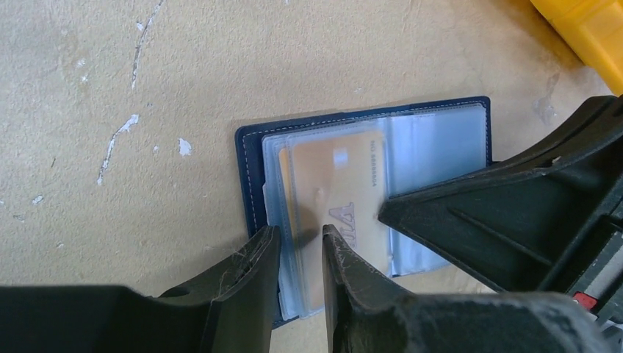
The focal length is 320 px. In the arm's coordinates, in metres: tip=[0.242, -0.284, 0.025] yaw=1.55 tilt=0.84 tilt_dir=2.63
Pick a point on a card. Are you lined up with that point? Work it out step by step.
Card: at (333, 185)
Where the gripper would land if lowered vertically: (292, 228)
Error right in the picture ≈ 0.023 m
Error up in the picture ≈ 0.020 m
Picture right, in the arm's axes = (cos(yaw), sin(yaw)) = (cos(1.55), sin(1.55)) = (0.021, 1.000)
Picture up, in the arm's axes = (-sin(yaw), cos(yaw)) = (-1.000, 0.021)
Move = error right × picture right + error up × picture up = 0.023 × (0.021, 1.000) + 0.020 × (-1.000, 0.021) = (-0.020, 0.023) m
Target = tip + move = (0.242, -0.284) + (-0.020, 0.023) = (0.222, -0.261) m
Length of the move = √((-0.020)² + 0.023²) = 0.030 m
Lined up (within 0.02 m)? 0.030 ≥ 0.02, so no
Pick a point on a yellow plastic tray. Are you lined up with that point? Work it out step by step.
Yellow plastic tray: at (587, 20)
Where the gripper would land if lowered vertically: (292, 228)
Error right in the picture ≈ 0.184 m
Error up in the picture ≈ 0.118 m
Picture right, in the arm's axes = (cos(yaw), sin(yaw)) = (cos(1.55), sin(1.55)) = (0.021, 1.000)
Picture up, in the arm's axes = (-sin(yaw), cos(yaw)) = (-1.000, 0.021)
Move = error right × picture right + error up × picture up = 0.184 × (0.021, 1.000) + 0.118 × (-1.000, 0.021) = (-0.114, 0.186) m
Target = tip + move = (0.242, -0.284) + (-0.114, 0.186) = (0.128, -0.098) m
Length of the move = √((-0.114)² + 0.186²) = 0.218 m
Lined up (within 0.02 m)? 0.218 ≥ 0.02, so no
